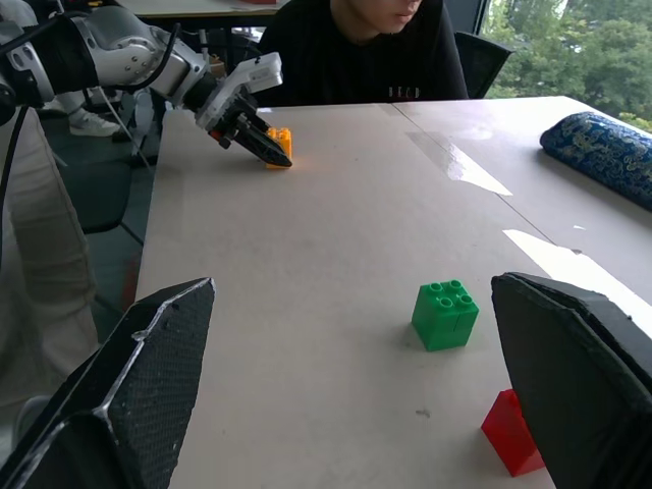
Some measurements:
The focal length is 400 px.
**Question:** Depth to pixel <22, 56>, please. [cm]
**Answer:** about 33.0cm

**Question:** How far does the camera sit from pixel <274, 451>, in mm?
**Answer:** about 223mm

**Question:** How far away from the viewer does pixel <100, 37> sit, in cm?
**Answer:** about 36.7cm

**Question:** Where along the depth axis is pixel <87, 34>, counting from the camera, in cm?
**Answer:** about 35.9cm

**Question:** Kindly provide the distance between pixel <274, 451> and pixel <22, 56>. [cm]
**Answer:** about 36.7cm

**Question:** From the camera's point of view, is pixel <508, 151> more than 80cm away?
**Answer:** no

